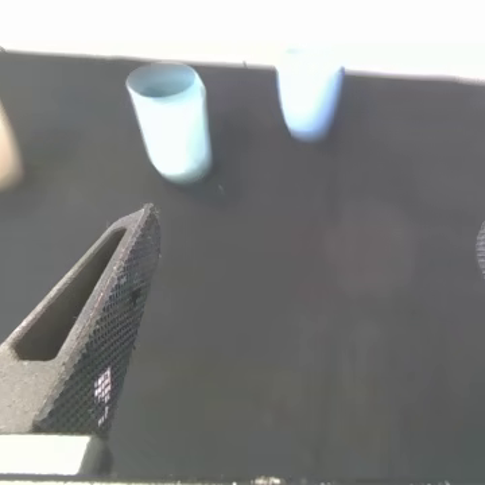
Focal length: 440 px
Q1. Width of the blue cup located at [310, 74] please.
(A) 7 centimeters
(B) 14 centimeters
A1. A

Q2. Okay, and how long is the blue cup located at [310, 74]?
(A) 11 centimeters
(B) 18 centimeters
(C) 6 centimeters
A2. A

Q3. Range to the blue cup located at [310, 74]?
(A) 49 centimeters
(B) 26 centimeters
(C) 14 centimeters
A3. A

